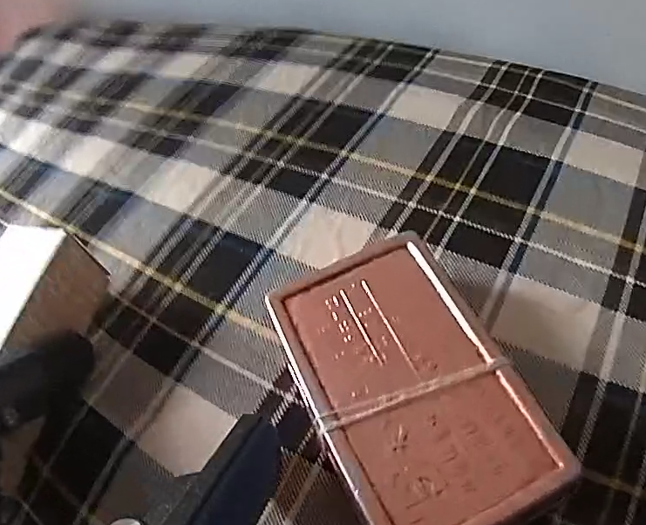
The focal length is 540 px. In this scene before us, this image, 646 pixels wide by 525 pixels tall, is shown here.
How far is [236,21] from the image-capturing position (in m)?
0.277

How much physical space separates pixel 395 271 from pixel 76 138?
0.603 ft

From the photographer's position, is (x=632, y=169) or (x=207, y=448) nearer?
(x=207, y=448)

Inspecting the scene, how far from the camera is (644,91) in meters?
0.175

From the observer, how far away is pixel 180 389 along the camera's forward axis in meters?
0.133

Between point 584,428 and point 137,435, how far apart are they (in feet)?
0.354

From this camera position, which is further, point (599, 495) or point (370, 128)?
point (370, 128)

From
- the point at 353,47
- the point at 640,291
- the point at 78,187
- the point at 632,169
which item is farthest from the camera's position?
the point at 353,47

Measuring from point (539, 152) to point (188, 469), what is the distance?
0.449 feet

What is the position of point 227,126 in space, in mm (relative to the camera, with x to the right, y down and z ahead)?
(-38, -52, 202)

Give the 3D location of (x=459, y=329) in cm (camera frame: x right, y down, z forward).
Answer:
(2.7, 1.4, 10.5)

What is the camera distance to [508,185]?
15.2cm

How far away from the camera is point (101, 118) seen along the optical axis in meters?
0.235

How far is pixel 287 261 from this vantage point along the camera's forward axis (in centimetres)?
15.1

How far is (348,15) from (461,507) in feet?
0.728

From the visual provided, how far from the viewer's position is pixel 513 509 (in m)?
0.081

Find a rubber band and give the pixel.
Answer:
[418, 389]

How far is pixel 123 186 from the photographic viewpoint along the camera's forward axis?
0.194 meters
